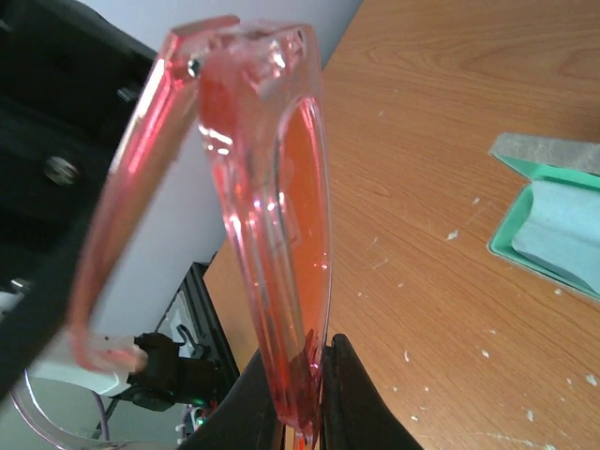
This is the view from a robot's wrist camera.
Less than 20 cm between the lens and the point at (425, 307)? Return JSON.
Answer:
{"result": false}
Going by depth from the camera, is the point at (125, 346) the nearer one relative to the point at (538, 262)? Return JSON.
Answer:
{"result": false}
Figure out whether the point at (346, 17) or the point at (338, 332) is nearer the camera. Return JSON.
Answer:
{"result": "point at (338, 332)"}
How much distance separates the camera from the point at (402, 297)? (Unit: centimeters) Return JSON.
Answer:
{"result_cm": 36.6}
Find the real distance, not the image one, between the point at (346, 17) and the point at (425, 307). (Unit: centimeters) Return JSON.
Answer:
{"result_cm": 61.8}
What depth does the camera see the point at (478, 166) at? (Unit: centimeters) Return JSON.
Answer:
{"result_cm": 35.1}
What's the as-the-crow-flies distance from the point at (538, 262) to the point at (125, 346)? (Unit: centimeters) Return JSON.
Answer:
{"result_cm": 45.4}
